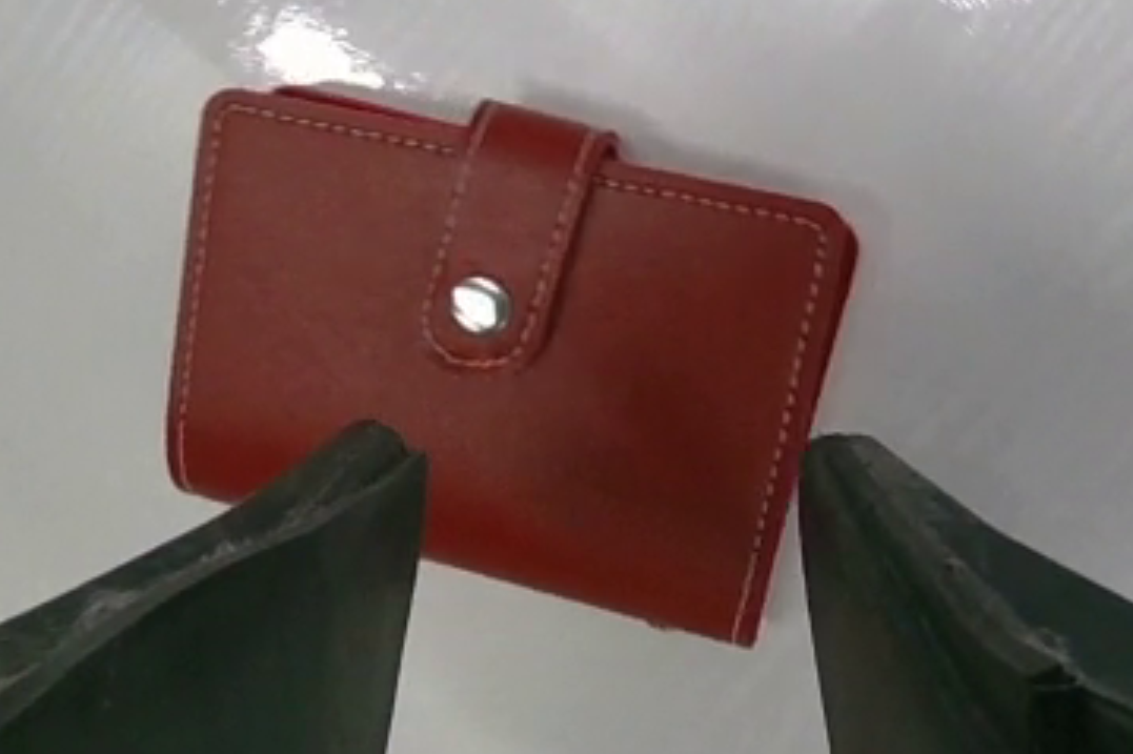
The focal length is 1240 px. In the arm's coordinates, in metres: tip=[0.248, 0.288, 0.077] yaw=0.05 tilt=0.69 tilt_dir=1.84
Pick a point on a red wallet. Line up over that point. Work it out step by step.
Red wallet: at (588, 329)
Where the gripper would land: (657, 382)
Gap right in the image ≈ -0.011 m
Gap up in the image ≈ 0.009 m
Image right, in the arm's axes = (cos(yaw), sin(yaw)) = (cos(0.05), sin(0.05)) = (0.999, 0.050)
Image up, in the arm's axes = (-sin(yaw), cos(yaw)) = (-0.050, 0.999)
Move = gap right * image right + gap up * image up = -0.011 * (0.999, 0.050) + 0.009 * (-0.050, 0.999) = (-0.011, 0.008) m
Goal = tip + move = (0.248, 0.288) + (-0.011, 0.008) = (0.237, 0.296) m
Distance to move = sqrt((-0.011)^2 + 0.008^2) = 0.014 m
Lined up already (within 0.02 m)? 0.014 < 0.02, so yes
